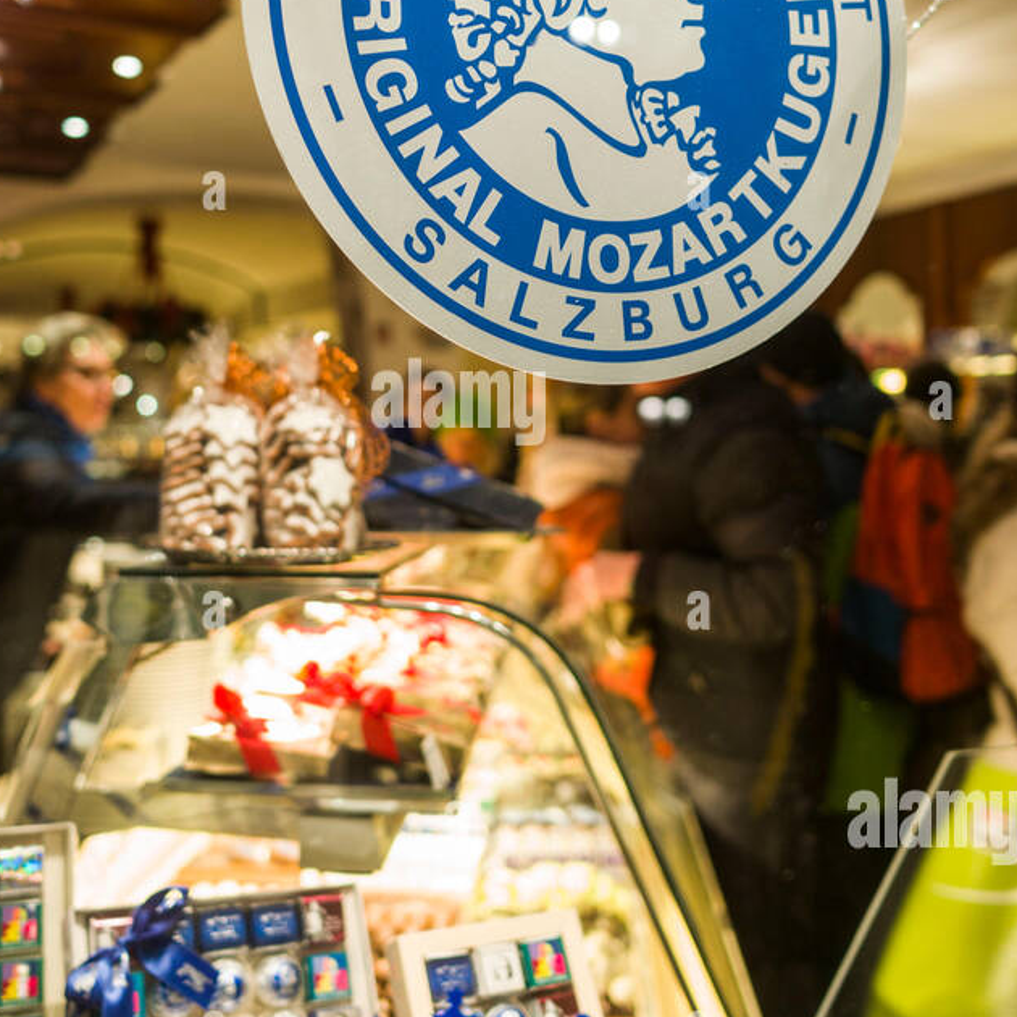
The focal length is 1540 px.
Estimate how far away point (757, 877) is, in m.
2.196
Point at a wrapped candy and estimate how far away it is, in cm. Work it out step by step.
Location: (215, 454)
Edges: (204, 554), (228, 334)
Apparent span = sqrt((228 - 204)**2 + (554 - 334)**2) = 221 px
Actual span ~ 19.7 cm
Distance = focal length * actual span / apparent span = 1540 * 19.7 / 221 = 137.3 cm
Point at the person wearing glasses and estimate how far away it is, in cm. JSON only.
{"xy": [8, 548], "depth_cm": 206.8}
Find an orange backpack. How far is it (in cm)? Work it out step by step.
Location: (906, 580)
Edges: (893, 418), (912, 703)
Apparent span = sqrt((912 - 893)**2 + (703 - 418)**2) = 286 px
Actual span ~ 40.3 cm
Distance = focal length * actual span / apparent span = 1540 * 40.3 / 286 = 217.0 cm
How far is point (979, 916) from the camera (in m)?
1.651
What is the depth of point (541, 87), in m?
1.071
